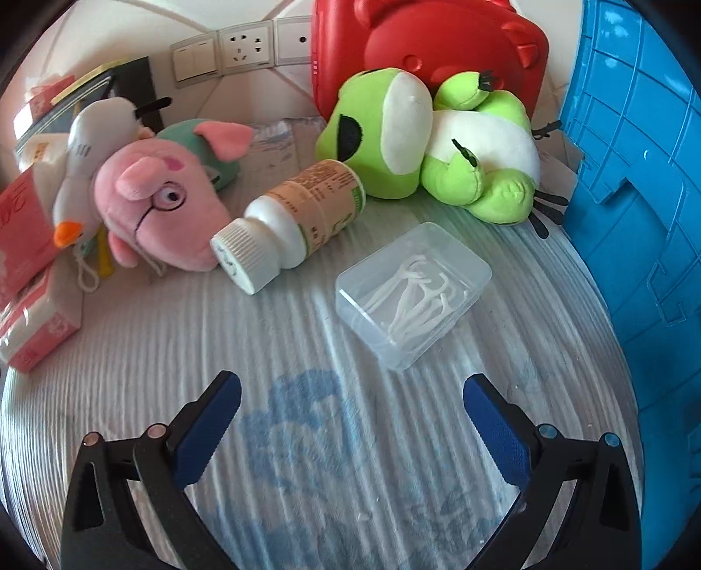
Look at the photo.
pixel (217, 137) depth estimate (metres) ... 0.168
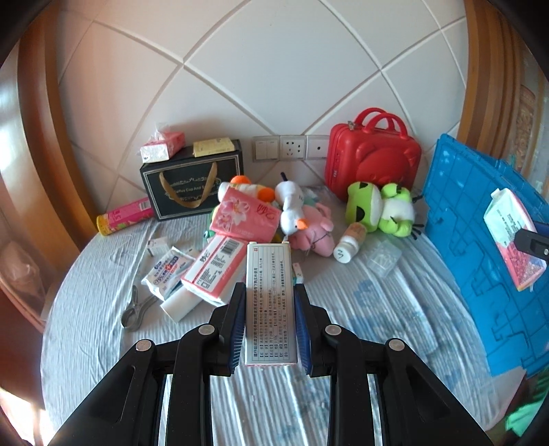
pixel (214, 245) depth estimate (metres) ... 0.364
